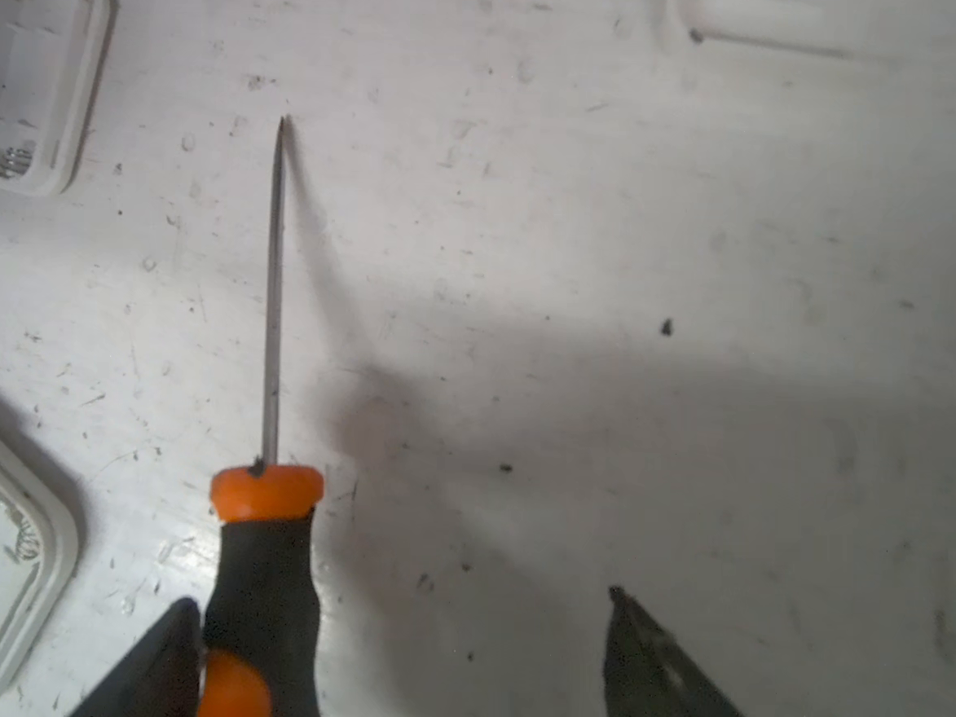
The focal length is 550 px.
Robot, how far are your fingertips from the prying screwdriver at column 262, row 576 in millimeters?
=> Approx. 25 mm
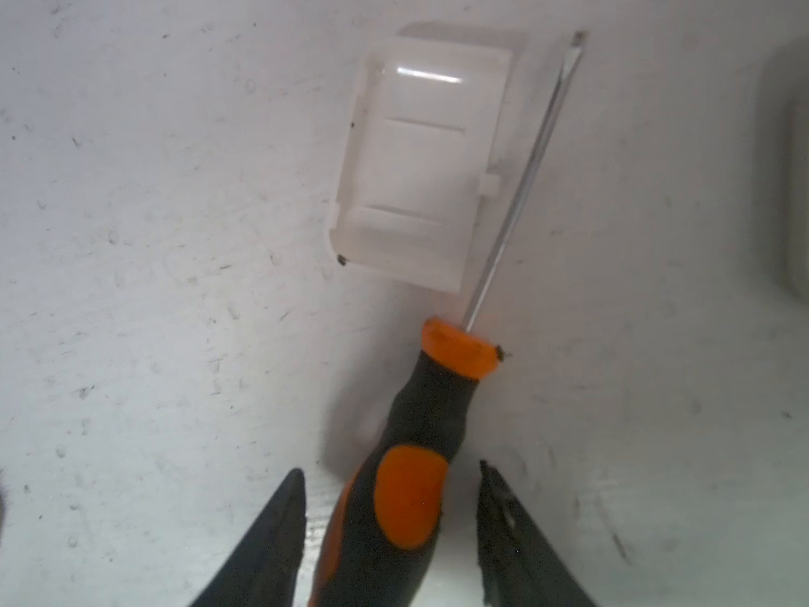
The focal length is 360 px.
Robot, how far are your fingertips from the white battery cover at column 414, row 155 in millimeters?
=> Approx. 83 mm
